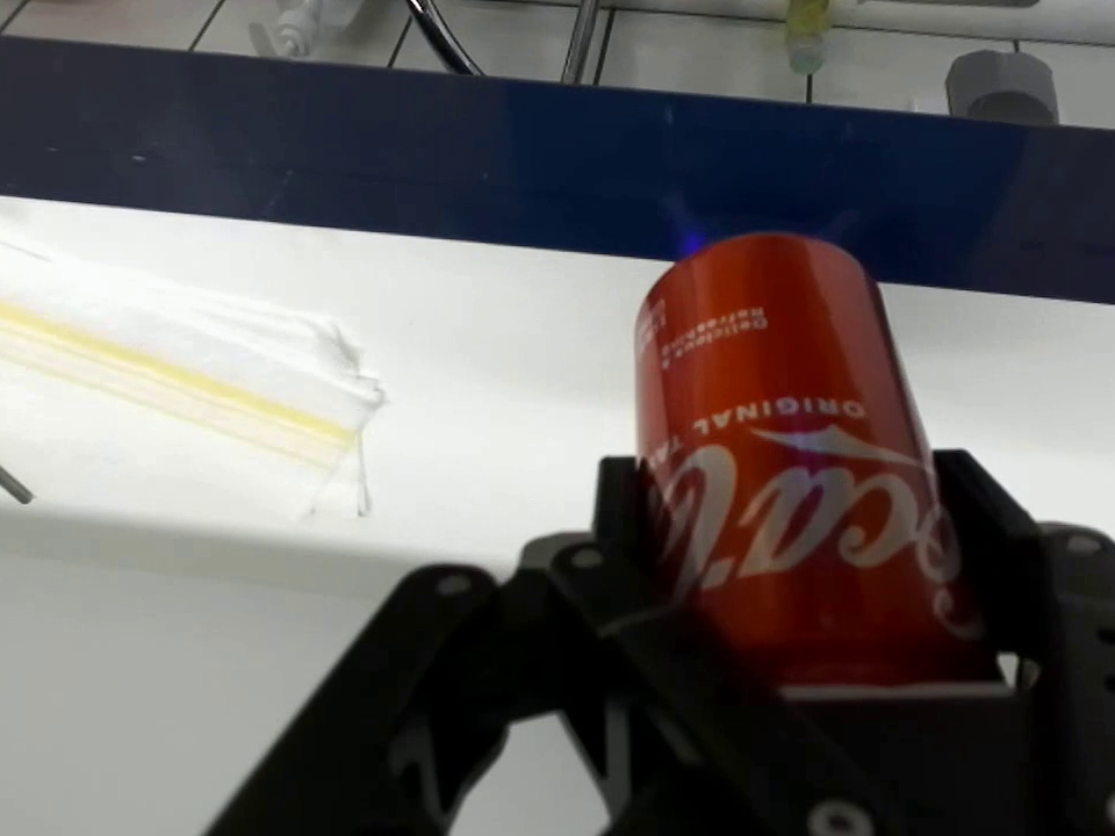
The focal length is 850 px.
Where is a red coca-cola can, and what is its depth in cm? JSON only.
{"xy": [784, 466], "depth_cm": 13.8}
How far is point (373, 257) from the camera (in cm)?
24.9
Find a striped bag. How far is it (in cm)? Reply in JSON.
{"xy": [145, 361], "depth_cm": 31.2}
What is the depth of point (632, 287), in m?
0.24
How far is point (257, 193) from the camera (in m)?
0.25
